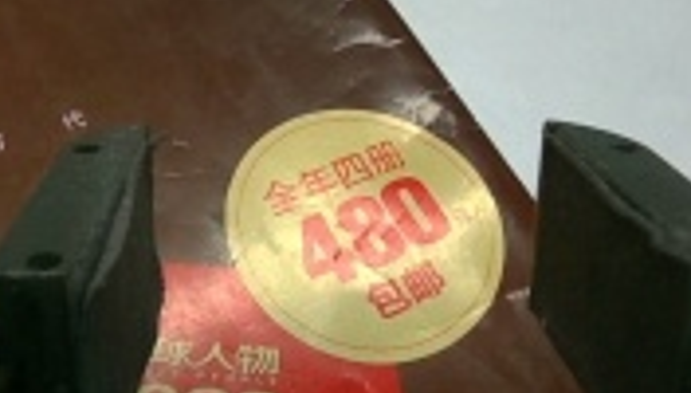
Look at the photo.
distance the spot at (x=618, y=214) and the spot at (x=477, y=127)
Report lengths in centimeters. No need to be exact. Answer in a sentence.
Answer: The spot at (x=618, y=214) and the spot at (x=477, y=127) sit about 7 centimeters from each other.
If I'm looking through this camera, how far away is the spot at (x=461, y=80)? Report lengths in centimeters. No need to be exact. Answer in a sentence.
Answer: The depth of the spot at (x=461, y=80) is 16 centimeters.
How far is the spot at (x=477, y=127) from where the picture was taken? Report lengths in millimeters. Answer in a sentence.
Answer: The spot at (x=477, y=127) lies at roughly 150 millimeters from the camera.
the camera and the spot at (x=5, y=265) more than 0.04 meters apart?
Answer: yes
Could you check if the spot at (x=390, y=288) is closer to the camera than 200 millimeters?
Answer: yes
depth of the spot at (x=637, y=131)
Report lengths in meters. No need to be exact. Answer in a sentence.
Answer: Seen from the camera, the spot at (x=637, y=131) lies at a depth of 0.17 meters.
